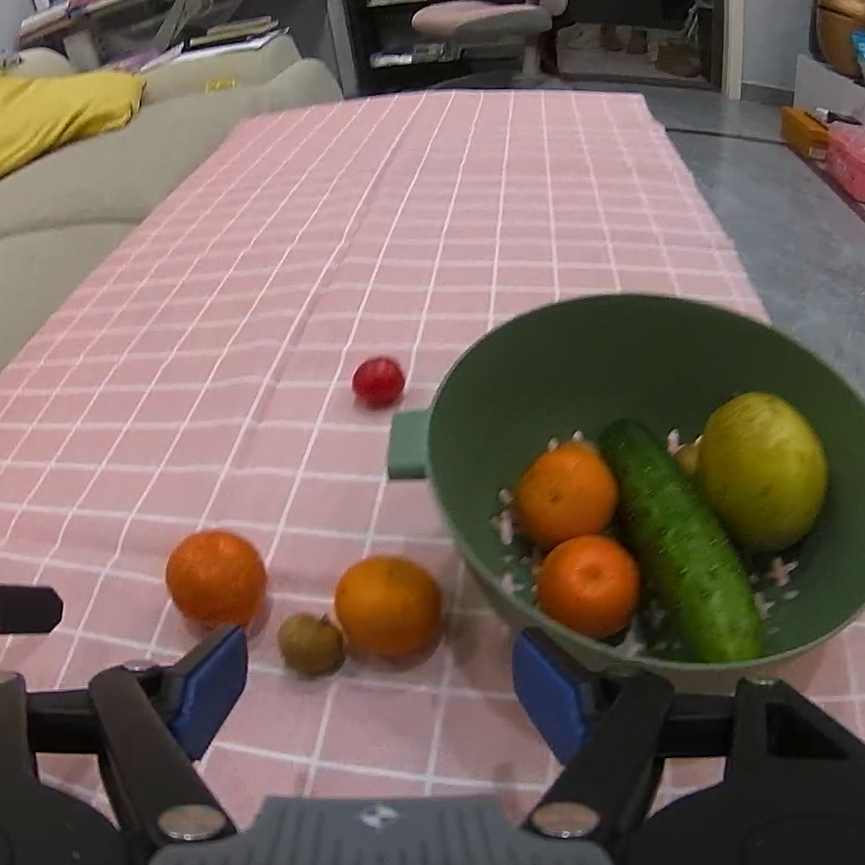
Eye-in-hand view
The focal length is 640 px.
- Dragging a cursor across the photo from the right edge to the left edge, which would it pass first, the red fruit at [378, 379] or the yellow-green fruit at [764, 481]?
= the yellow-green fruit
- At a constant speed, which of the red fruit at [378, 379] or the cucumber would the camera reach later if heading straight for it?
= the red fruit
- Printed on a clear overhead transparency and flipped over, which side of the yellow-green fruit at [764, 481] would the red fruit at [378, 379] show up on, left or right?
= right
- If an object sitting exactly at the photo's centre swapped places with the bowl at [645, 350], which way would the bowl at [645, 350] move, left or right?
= left
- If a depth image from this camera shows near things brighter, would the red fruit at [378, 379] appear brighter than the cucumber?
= no
